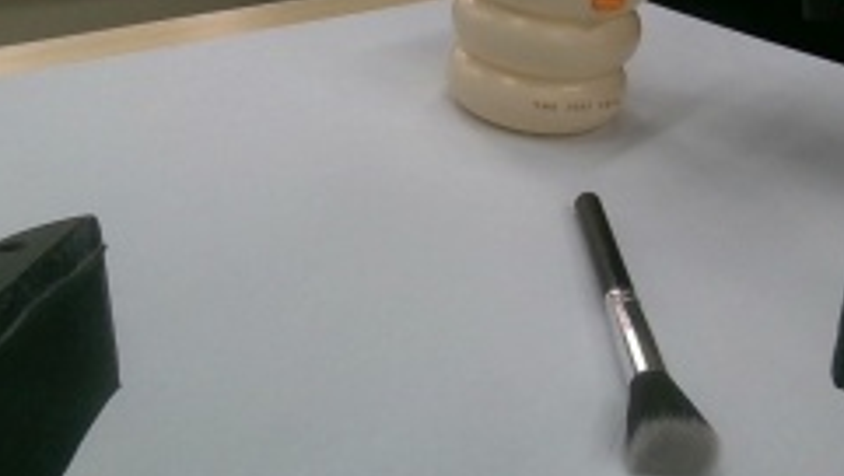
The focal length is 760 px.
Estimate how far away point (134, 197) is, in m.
0.32
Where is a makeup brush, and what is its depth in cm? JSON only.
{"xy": [670, 435], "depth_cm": 20.8}
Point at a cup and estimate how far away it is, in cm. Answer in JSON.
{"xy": [548, 26], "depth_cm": 37.1}
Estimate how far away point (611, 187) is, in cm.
36.1
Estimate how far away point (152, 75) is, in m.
0.43
